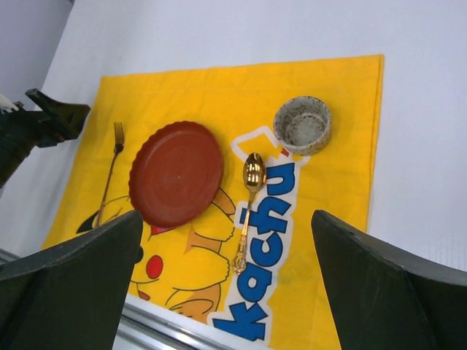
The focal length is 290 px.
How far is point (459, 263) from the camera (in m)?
0.286
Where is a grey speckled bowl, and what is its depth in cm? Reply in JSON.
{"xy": [302, 120], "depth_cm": 39.2}
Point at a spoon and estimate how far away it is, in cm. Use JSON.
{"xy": [253, 168], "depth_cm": 38.5}
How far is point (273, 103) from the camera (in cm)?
42.2
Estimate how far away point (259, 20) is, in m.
0.478
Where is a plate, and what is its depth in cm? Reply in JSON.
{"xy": [177, 168], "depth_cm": 46.2}
